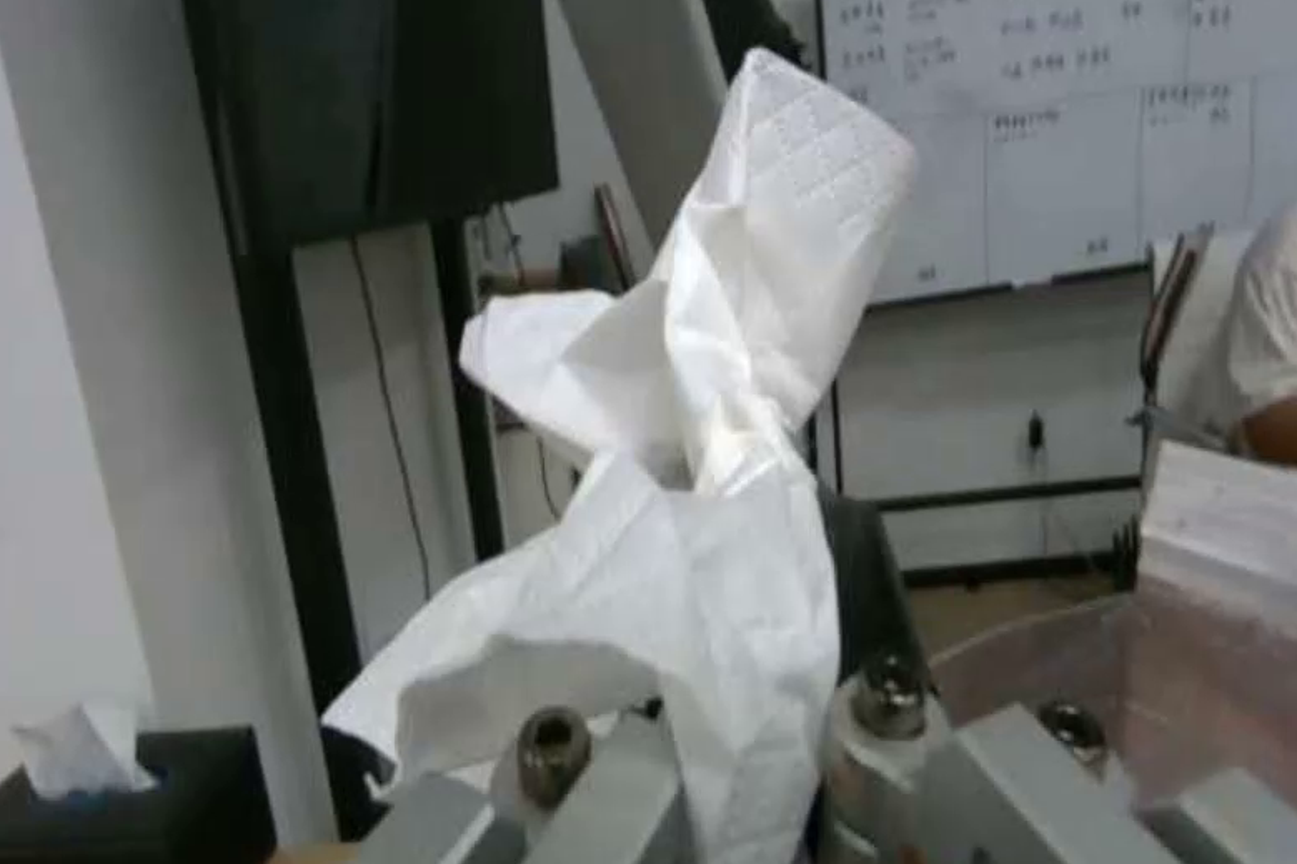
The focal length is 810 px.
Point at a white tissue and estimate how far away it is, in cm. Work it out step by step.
Pixel: (77, 751)
Opposite edges: (26, 771), (134, 741)
Size in pixels = sqrt((134 - 26)^2 + (771 - 741)^2) = 112 px
Physical size ≈ 9.1 cm
Depth = focal length * physical size / size in pixels = 810 * 9.1 / 112 = 65.8 cm
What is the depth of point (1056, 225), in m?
2.536
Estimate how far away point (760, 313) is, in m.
0.129
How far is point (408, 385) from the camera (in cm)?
122.9
